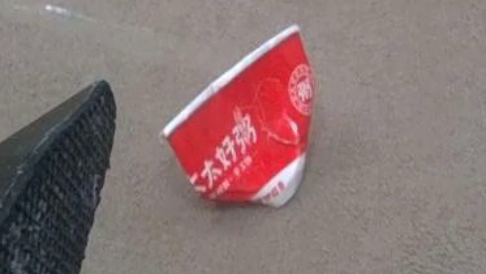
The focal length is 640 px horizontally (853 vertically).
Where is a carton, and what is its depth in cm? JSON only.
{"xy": [249, 129], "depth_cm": 58.2}
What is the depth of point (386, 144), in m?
0.652
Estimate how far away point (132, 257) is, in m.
0.528
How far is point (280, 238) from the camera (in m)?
0.558
